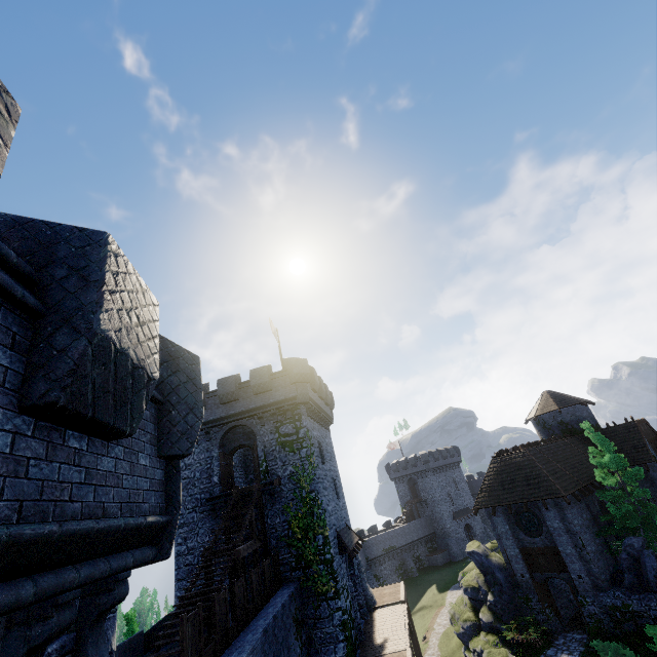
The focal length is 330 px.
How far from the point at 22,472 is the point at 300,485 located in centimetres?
2036

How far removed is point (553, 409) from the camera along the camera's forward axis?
33156mm

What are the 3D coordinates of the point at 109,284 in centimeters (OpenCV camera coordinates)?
(-212, -42, 318)

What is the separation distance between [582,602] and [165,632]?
23.9m

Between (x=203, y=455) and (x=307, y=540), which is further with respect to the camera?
(x=203, y=455)

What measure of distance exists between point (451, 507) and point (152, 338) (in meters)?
68.7

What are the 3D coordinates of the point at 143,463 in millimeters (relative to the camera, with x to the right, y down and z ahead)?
(-2477, 1804, 4391)

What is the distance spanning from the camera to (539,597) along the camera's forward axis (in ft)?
72.0

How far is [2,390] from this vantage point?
2395 millimetres

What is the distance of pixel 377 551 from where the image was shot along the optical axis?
2000 inches

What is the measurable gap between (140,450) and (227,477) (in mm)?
19982

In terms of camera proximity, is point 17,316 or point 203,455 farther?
point 203,455

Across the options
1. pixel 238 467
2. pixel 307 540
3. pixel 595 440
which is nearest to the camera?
pixel 307 540

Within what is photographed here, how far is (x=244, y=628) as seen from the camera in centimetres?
1286

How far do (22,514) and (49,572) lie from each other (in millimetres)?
738

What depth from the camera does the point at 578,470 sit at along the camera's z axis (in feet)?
82.8

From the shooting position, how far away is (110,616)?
3.94 metres

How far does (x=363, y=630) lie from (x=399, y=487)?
48.6 metres

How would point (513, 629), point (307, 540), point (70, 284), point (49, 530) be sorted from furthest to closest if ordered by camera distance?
1. point (513, 629)
2. point (307, 540)
3. point (70, 284)
4. point (49, 530)

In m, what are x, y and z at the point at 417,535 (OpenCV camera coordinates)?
(15.21, 35.44, 56.28)

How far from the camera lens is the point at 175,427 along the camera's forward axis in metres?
5.25

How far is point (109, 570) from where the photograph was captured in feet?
11.1

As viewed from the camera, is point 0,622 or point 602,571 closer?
point 0,622
